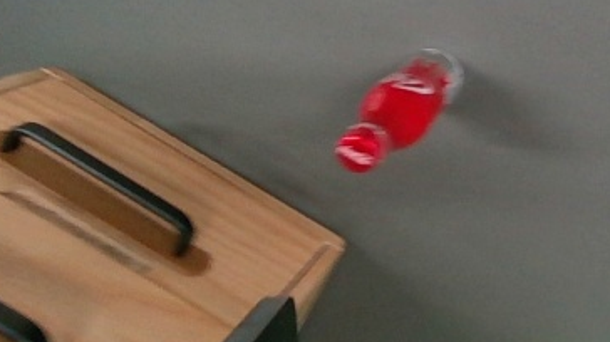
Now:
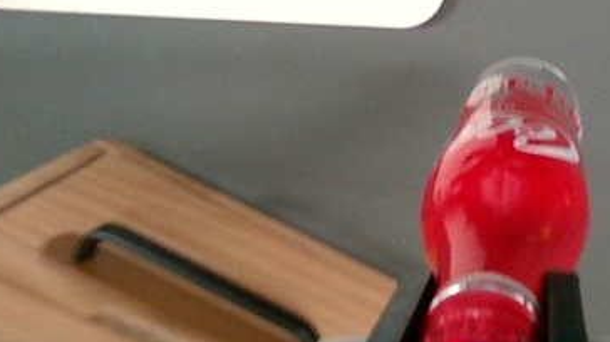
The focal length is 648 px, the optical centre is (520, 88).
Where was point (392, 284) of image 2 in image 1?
[285, 207]
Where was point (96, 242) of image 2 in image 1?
[19, 136]
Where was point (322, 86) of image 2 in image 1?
[229, 30]
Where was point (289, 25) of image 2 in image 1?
out of view
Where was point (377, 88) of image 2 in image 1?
[274, 34]
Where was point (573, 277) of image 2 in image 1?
on the gripper
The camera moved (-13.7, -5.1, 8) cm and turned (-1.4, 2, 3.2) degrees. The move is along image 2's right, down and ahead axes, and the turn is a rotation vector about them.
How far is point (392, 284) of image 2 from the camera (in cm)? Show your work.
Same point in image 1: (285, 207)
Lens distortion: small
Corrected for the turn = (285, 207) rotated by (1.4, -2, -3.2) degrees = (267, 206)
Disparity in x = 267 − 392 = -125 px
Pixels from centre = 267 − 520 = -253 px
Depth = (focal length × move right − pixels from centre × move ahead) / disparity = (648 × (-13.7) − (-253) × 8) / (-125) = (-8877.6 − (-2024)) / (-125) = -6853.6 / (-125) = 54.8 cm
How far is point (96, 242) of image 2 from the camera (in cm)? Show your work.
Same point in image 1: (19, 136)
Lens distortion: too large to triangulate
Depth by eye ≈ 42.0 cm
